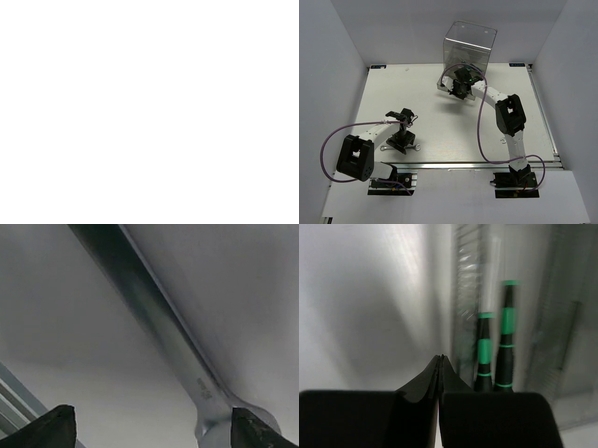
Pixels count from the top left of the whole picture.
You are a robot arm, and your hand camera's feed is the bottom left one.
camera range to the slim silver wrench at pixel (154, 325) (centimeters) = 14
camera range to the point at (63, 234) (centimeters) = 13
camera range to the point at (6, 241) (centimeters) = 14
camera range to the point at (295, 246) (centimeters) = 12
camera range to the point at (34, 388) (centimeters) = 18
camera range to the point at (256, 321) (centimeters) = 14
